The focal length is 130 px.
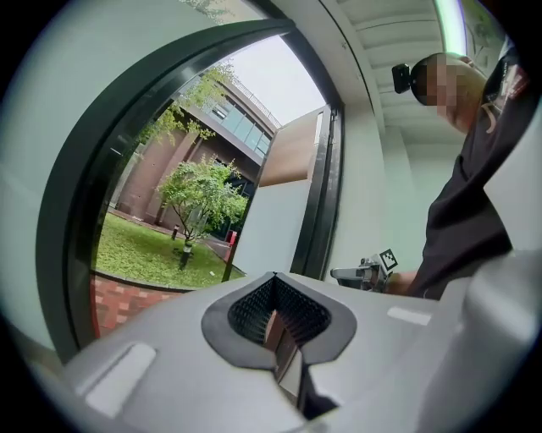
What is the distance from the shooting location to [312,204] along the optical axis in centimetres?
78.7

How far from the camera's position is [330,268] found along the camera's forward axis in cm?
64.8

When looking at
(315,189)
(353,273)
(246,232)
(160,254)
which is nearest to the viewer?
(353,273)

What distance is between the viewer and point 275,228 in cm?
95.3

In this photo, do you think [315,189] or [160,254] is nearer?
[315,189]

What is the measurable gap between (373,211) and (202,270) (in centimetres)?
313.6

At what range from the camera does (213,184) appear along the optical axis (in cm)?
284.3

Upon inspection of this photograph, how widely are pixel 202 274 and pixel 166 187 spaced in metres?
2.24

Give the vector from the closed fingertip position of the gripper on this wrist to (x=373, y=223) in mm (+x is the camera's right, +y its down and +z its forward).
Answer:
(544, -1, 481)

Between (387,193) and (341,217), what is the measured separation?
31.0 centimetres

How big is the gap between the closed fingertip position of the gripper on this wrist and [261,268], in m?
0.88

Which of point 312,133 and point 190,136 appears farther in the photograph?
point 190,136

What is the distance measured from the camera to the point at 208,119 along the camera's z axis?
545.2 cm

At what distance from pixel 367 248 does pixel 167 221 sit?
7066 millimetres

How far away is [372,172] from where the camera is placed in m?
0.68

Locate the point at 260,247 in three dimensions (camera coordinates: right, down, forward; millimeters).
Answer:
(-98, 265, 994)

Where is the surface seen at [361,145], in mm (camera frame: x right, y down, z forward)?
(657, -509, 773)

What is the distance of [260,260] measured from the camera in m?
0.94

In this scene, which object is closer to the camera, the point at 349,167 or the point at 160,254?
the point at 349,167

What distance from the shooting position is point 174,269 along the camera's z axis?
1.97 metres

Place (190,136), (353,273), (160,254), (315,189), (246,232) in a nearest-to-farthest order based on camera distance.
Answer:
(353,273) < (315,189) < (246,232) < (160,254) < (190,136)

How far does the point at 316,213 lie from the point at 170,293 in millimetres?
2069

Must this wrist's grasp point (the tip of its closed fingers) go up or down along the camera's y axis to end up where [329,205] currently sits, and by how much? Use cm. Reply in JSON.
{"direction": "up", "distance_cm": 10.8}

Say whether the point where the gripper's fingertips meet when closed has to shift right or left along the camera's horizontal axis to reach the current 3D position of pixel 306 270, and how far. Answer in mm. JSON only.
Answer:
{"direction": "right", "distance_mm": 186}

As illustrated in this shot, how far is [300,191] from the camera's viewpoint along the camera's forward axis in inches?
35.97

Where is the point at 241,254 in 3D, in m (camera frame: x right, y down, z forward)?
(-0.280, 0.371, 1.110)

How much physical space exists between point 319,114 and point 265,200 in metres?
1.07
